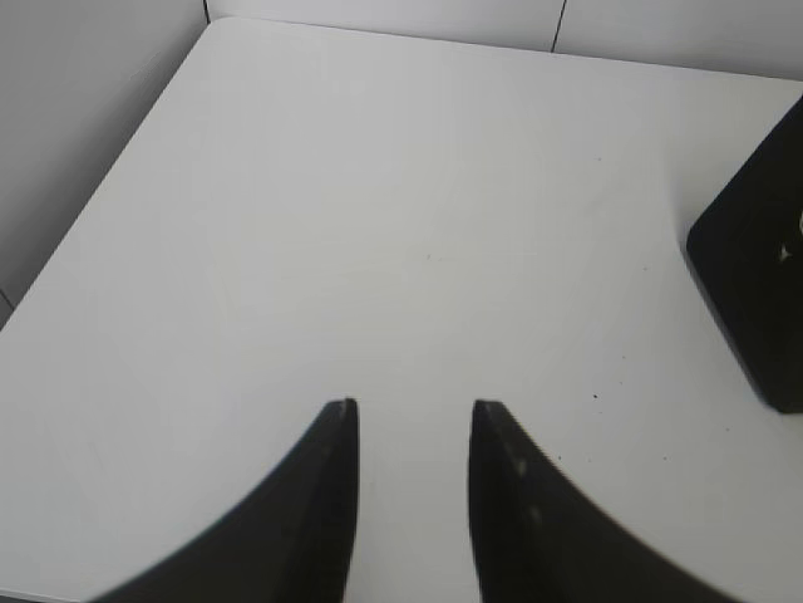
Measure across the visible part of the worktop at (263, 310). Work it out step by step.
Physical span ≈ 46.4 cm
Edge pixels: (18, 310), (707, 310)
Span in the image = 707 − 18 = 689 px
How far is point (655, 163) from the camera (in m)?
0.562
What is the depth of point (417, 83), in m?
0.626
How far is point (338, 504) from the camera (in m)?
0.094
